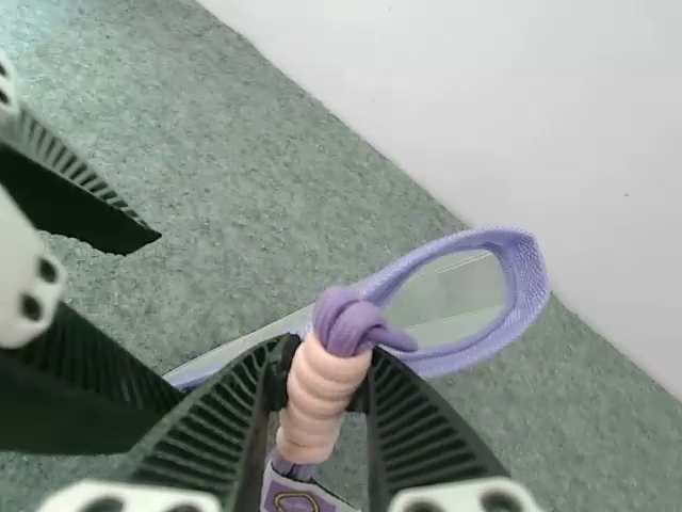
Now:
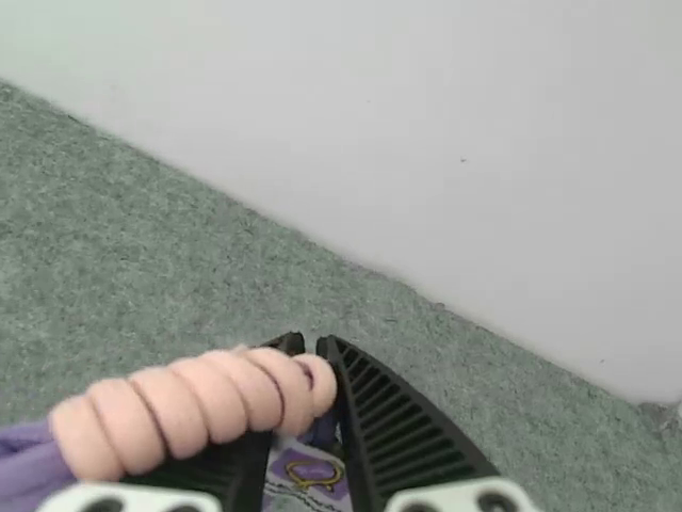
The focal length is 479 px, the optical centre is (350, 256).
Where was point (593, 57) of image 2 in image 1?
out of view
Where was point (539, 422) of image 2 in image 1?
[646, 428]
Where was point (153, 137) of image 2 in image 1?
[389, 140]
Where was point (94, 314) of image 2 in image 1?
[343, 243]
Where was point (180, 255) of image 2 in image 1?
[395, 223]
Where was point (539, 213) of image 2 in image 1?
out of view
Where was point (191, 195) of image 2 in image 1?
[404, 185]
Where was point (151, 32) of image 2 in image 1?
[420, 68]
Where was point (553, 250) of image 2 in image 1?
out of view
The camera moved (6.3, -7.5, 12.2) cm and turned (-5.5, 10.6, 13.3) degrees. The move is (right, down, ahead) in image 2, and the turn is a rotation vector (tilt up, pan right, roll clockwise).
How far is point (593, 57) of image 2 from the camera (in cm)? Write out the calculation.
Same point in image 1: out of view, so can't triangulate
Estimated depth ≈ 27.0 cm
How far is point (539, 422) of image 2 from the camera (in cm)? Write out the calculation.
Same point in image 1: (646, 428)
Lens distortion: small
With the camera's turn undone = (646, 428) rotated by (5.5, -10.6, -13.3) degrees = (553, 311)
Parallax in y = 311 - 422 = -111 px
Pixels from centre = 311 - 256 = 55 px
Depth = (focal length * move down - pixels from centre * move ahead) / parallax = (479 * (-7.5) - 55 * 12.2) / (-111) = (-3592.5 - 671) / (-111) = -4263.5 / (-111) = 38.4 cm
